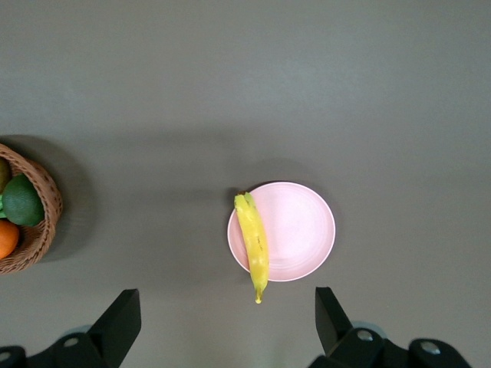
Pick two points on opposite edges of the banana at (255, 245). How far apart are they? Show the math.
True span ≈ 3.7 cm
Edge pixels: (246, 248), (267, 243)
Span in the image = sqrt((267 - 246)^2 + (248 - 243)^2) = 22 px
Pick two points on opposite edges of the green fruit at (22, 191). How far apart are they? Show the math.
True span ≈ 8.4 cm
Edge pixels: (21, 224), (24, 174)
Span in the image = sqrt((24 - 21)^2 + (224 - 174)^2) = 50 px
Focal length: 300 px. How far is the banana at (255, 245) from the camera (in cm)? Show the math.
Distance from the camera = focal length * true span / span in the image = 300 * 3.7 / 22 = 50.5 cm
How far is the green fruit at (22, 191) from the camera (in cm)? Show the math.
Distance from the camera = focal length * true span / span in the image = 300 * 8.4 / 50 = 50.4 cm
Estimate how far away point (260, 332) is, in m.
0.623
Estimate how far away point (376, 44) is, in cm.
48.2
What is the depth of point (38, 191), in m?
0.477
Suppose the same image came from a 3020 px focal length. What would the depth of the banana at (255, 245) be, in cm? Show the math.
Distance from the camera = focal length * true span / span in the image = 3020 * 3.7 / 22 = 507.9 cm
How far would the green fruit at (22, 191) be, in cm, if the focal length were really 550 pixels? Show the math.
Distance from the camera = focal length * true span / span in the image = 550 * 8.4 / 50 = 92.4 cm
